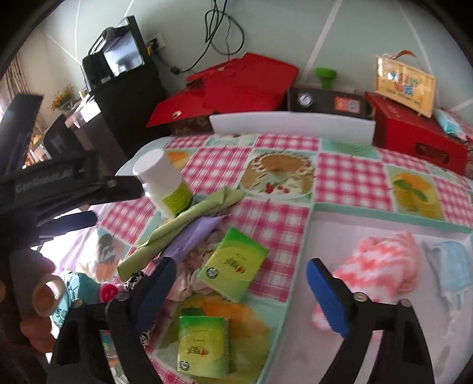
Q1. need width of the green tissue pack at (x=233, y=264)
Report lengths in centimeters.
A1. 4.6

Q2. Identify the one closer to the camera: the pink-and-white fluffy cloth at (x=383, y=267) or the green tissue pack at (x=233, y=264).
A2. pink-and-white fluffy cloth

